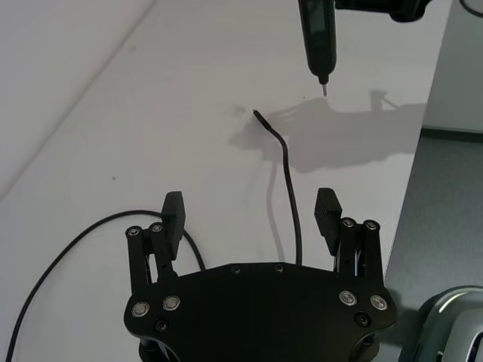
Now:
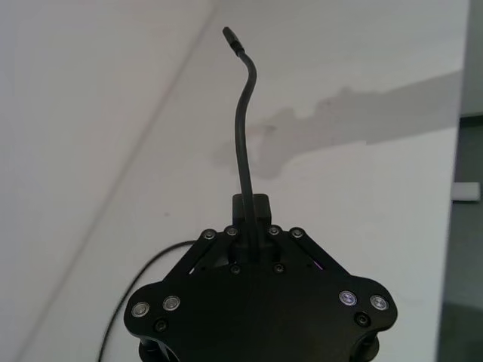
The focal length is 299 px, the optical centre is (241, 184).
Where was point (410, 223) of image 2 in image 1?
hidden
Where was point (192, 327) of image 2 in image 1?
on the gripper
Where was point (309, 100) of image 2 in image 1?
[286, 89]
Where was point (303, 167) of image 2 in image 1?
[271, 157]
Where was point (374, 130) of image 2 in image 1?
[345, 136]
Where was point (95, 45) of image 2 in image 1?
out of view
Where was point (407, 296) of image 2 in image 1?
hidden
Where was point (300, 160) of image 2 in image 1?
[270, 149]
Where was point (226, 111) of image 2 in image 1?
[195, 78]
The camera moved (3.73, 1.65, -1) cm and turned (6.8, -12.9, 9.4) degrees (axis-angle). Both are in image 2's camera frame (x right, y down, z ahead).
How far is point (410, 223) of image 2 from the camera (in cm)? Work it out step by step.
In image 1: hidden, so can't triangulate
Estimated depth ≈ 23.6 cm
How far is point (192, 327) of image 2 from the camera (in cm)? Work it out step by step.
In image 1: it moves with the camera, so can't triangulate
Estimated depth ≈ 9.2 cm
